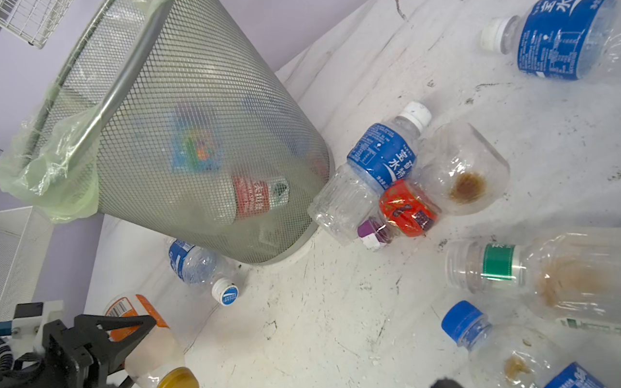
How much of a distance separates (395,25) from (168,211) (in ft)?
1.34

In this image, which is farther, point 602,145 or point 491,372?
point 602,145

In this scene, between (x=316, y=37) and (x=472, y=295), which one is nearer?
(x=472, y=295)

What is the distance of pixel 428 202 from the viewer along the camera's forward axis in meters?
0.32

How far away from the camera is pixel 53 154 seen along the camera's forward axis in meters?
0.21

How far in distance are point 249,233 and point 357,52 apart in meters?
0.32

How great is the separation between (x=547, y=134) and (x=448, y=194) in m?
0.11

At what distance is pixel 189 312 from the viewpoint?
19.65 inches

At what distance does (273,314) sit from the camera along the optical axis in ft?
1.34

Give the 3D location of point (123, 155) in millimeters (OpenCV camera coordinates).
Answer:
(-142, -27, 234)

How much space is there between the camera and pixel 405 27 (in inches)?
19.29

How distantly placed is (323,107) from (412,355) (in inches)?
13.68

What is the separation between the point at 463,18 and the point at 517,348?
0.36 metres

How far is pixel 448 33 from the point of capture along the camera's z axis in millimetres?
443

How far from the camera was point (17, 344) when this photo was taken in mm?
274

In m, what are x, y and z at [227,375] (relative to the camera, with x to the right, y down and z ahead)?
(-0.111, 0.224, 0.409)

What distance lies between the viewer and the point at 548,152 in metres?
0.33

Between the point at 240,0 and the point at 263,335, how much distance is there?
497 millimetres

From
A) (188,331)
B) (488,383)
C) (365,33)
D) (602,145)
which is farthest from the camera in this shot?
(365,33)

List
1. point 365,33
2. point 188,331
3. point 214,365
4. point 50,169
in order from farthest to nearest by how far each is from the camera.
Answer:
point 365,33 → point 188,331 → point 214,365 → point 50,169

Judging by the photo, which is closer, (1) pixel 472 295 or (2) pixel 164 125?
(2) pixel 164 125

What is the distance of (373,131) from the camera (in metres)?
0.36

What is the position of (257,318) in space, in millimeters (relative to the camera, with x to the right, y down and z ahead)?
(-73, 156, 421)
